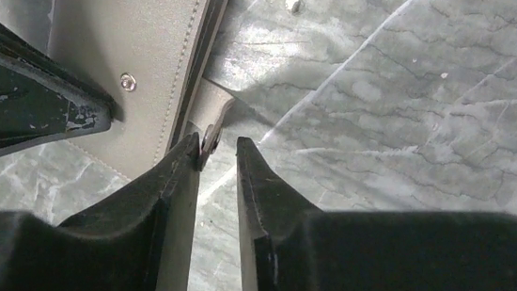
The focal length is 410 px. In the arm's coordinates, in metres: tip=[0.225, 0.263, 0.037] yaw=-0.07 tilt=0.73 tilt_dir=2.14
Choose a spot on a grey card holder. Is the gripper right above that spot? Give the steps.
Grey card holder: pixel (140, 6)
Spot straight below the gripper: (248, 121)
Gap right in the image ≈ -0.038 m
Gap up in the image ≈ 0.047 m
Image right, in the arm's axes = (cos(yaw), sin(yaw)) = (cos(-0.07), sin(-0.07)) = (0.998, -0.070)
Image up, in the arm's axes = (-sin(yaw), cos(yaw)) = (0.070, 0.998)
Move = gap right × image right + gap up × image up = -0.038 × (0.998, -0.070) + 0.047 × (0.070, 0.998) = (-0.035, 0.050) m
Target = tip + move = (0.225, 0.263) + (-0.035, 0.050) = (0.190, 0.313) m
Distance to move = √((-0.035)² + 0.050²) = 0.061 m
Lined up (within 0.02 m)? 0.061 ≥ 0.02, so no
